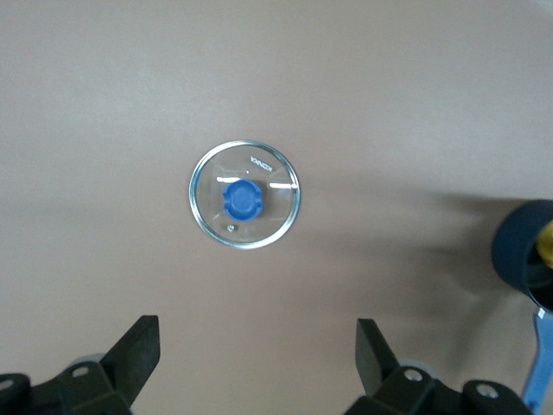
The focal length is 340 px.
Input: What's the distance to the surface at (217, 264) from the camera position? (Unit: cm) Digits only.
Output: 55.2
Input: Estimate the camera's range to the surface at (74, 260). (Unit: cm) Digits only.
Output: 54.4
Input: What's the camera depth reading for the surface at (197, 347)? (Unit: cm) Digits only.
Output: 57.9
